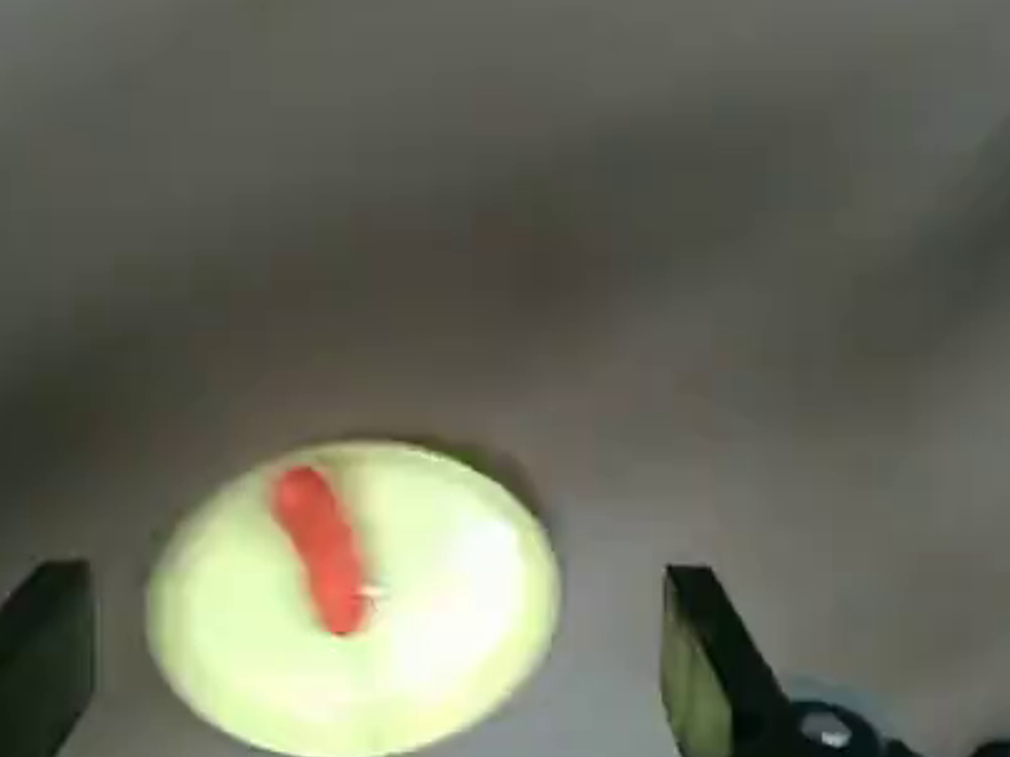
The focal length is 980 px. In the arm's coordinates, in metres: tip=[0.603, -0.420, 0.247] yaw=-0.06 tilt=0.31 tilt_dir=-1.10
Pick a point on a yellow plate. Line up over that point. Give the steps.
Yellow plate: at (419, 640)
Where the gripper would land: (321, 157)
Offset right in the image ≈ 0.034 m
Offset up in the image ≈ -0.246 m
Image right, in the arm's axes = (cos(yaw), sin(yaw)) = (cos(-0.06), sin(-0.06)) = (0.998, -0.060)
Image up, in the arm's axes = (-sin(yaw), cos(yaw)) = (0.060, 0.998)
Move = offset right × image right + offset up × image up = 0.034 × (0.998, -0.060) + (-0.246) × (0.060, 0.998) = (0.019, -0.248) m
New position = tip + move = (0.603, -0.420) + (0.019, -0.248) = (0.622, -0.668) m
Length of the move = √(0.019² + (-0.248)²) = 0.249 m
Already lined up (within 0.02 m)? 0.249 ≥ 0.02, so no
